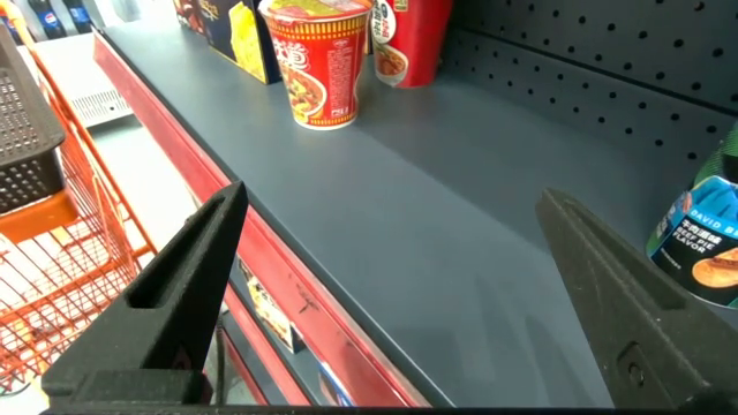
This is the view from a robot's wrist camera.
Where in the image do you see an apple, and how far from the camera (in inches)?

I can't tell, because I don't see any apple.

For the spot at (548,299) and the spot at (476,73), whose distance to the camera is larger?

The more distant is the spot at (476,73).

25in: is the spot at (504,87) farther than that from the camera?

no

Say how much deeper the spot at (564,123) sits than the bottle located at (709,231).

by 6.0in

